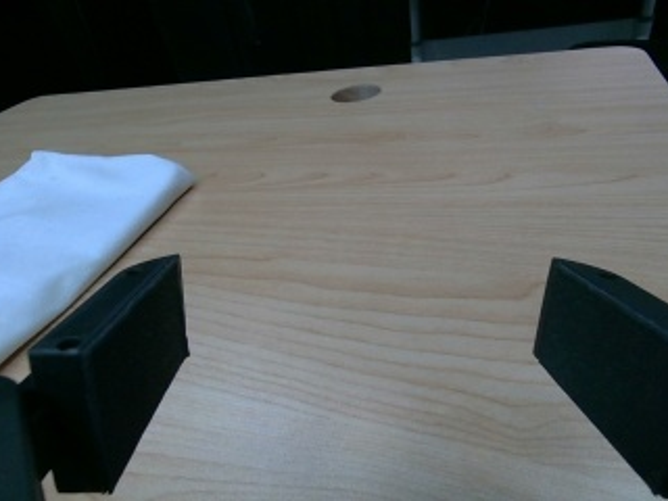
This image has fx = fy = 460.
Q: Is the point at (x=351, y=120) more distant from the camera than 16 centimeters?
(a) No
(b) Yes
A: b
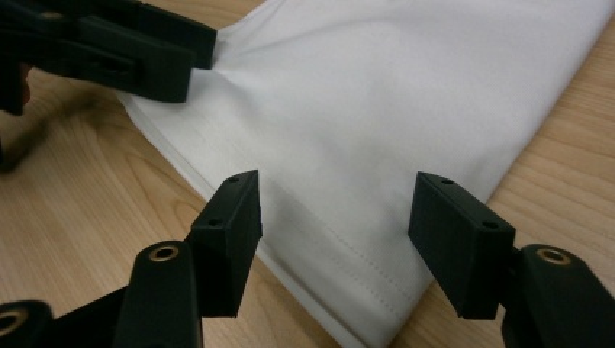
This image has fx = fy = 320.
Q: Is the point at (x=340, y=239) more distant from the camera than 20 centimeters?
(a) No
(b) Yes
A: a
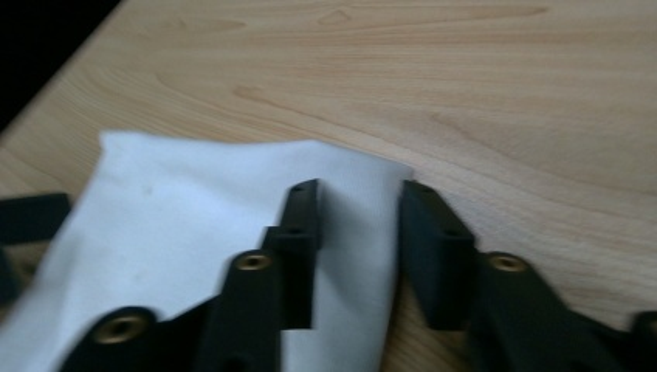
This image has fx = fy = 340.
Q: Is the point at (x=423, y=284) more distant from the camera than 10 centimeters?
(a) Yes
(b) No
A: b
